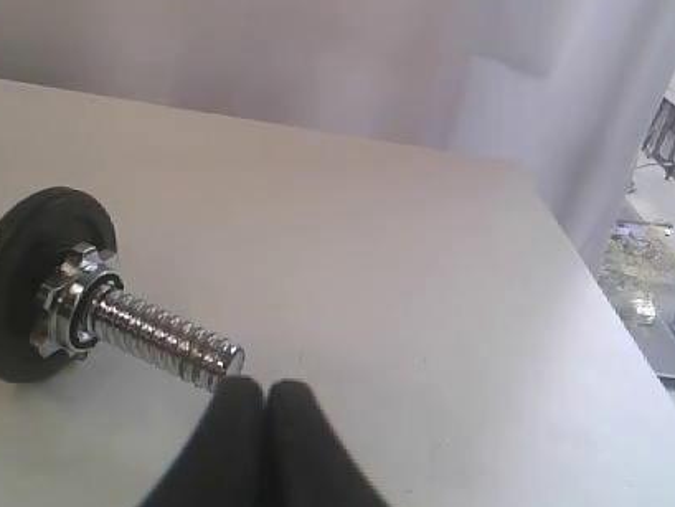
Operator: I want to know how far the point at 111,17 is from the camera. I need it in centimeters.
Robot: It's 72.8 cm away.
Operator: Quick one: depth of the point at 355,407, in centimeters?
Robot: Estimated at 41.2 cm.
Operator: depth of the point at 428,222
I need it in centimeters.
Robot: That's 61.0 cm.
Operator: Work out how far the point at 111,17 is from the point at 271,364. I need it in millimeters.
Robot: The distance is about 443 mm.
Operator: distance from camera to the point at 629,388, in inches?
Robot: The camera is 18.8 in from the point at 629,388.
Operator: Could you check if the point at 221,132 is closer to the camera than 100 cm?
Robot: yep
